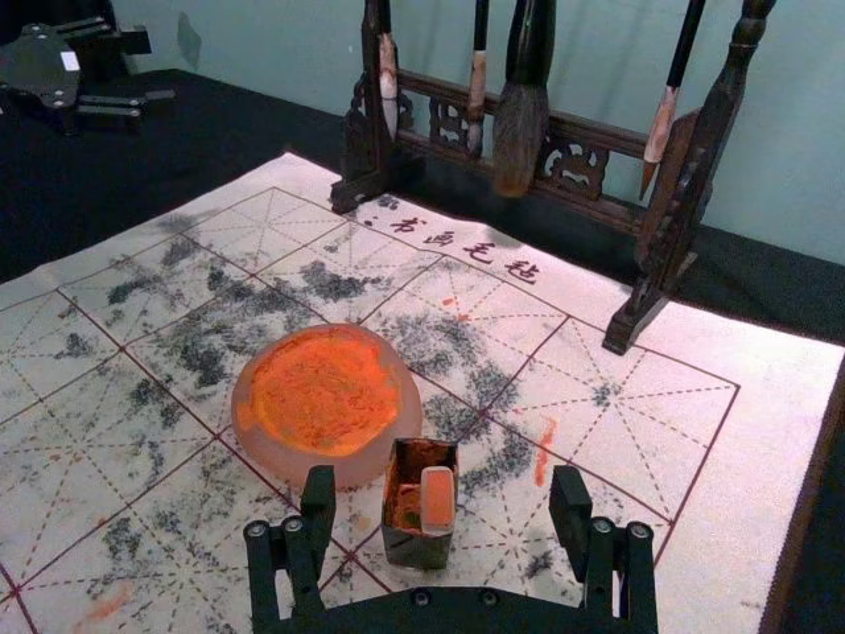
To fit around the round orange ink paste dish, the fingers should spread 8.7 cm.
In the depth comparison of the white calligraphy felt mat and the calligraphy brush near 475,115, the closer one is the white calligraphy felt mat.
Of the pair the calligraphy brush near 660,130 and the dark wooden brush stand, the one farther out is the dark wooden brush stand.
